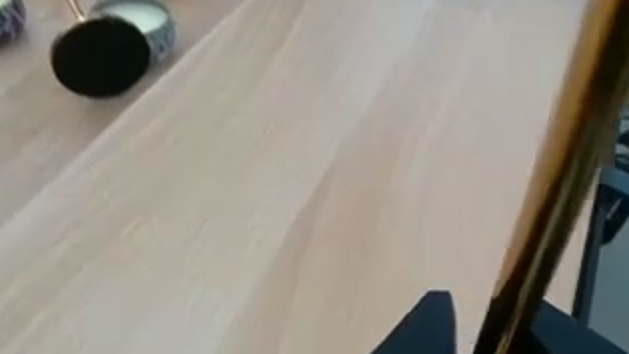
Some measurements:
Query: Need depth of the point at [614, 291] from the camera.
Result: About 144.8 centimeters
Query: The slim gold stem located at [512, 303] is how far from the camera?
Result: About 8.2 centimeters
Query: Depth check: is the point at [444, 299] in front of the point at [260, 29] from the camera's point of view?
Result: Yes
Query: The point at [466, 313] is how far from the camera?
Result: About 22.2 centimeters
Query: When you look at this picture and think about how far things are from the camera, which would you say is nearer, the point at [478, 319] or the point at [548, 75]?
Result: The point at [478, 319]
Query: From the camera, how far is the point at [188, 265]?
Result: About 23.2 centimeters
